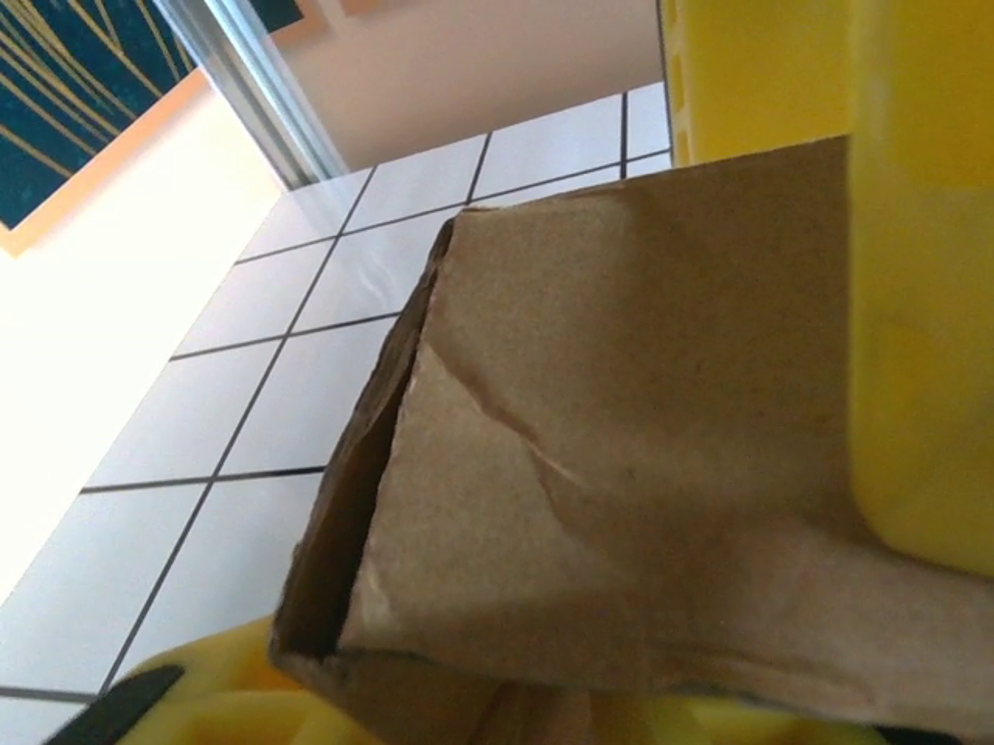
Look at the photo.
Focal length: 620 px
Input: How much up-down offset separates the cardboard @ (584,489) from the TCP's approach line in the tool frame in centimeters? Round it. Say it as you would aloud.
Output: three centimetres up
